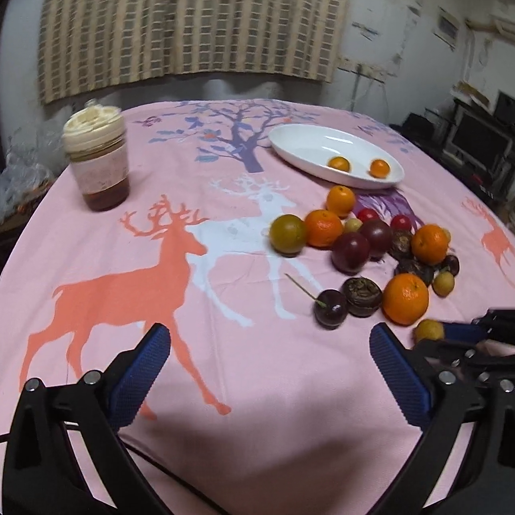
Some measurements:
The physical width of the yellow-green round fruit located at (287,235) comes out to 0.035 meters.
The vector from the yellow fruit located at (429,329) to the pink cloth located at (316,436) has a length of 0.122 meters.
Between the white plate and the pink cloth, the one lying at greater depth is the white plate.
